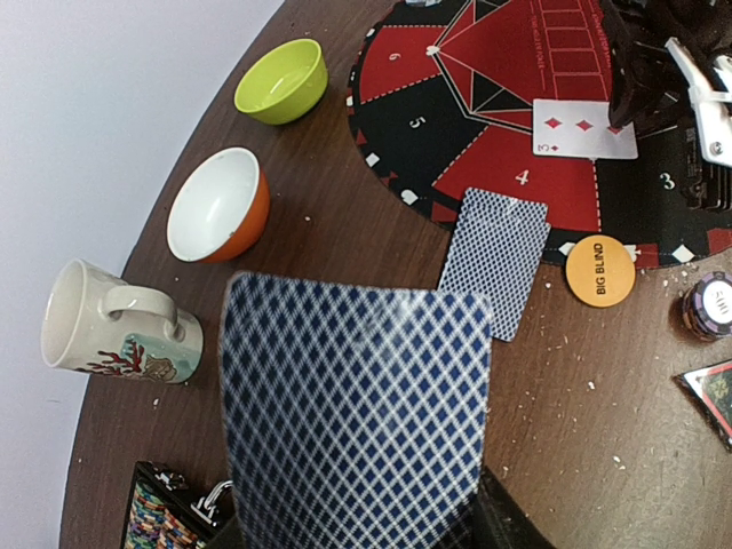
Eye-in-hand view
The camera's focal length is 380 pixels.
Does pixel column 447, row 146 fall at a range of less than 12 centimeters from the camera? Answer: No
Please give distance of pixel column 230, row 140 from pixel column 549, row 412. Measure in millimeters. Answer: Roughly 456 millimeters in a straight line.
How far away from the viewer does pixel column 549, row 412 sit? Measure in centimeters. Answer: Estimated at 21.5 centimeters.
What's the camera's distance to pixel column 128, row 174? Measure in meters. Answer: Close to 0.436 meters.
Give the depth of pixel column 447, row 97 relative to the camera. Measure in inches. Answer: I'd say 12.7 inches.
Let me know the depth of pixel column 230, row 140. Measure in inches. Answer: It's roughly 17.4 inches from the lens.
